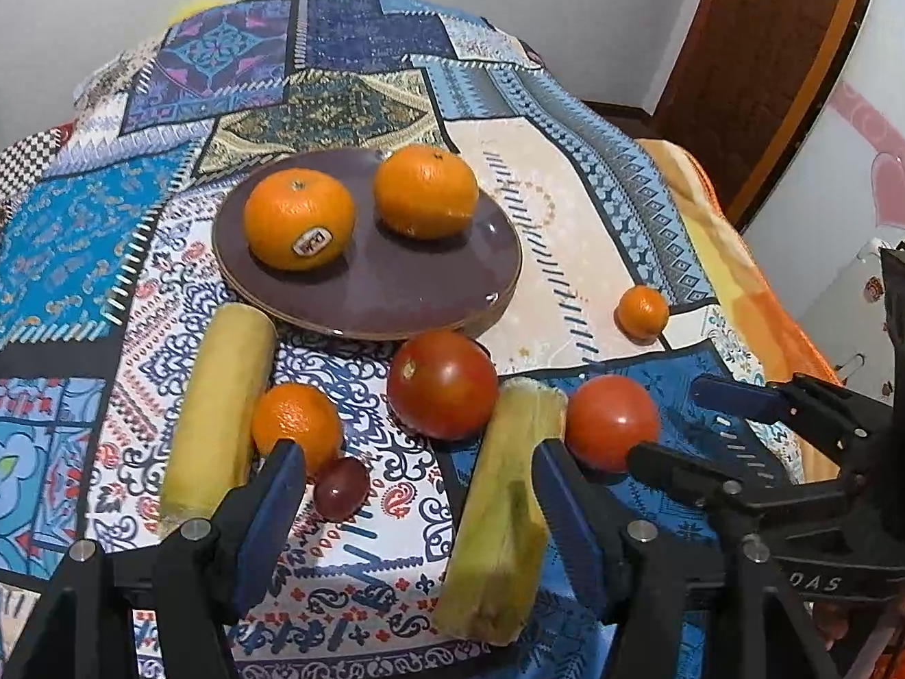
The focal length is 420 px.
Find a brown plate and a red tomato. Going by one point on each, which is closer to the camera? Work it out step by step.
Brown plate: pixel (391, 287), depth ~ 24.3 cm
Red tomato: pixel (440, 388), depth ~ 16.8 cm
Comparison: 16.8 < 24.3
Answer: red tomato
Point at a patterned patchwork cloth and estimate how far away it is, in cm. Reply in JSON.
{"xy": [79, 290], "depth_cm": 20.9}
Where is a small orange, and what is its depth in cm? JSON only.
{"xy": [300, 212], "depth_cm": 20.4}
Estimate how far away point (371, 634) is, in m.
0.124
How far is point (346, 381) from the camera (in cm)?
20.0
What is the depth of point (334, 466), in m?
0.157
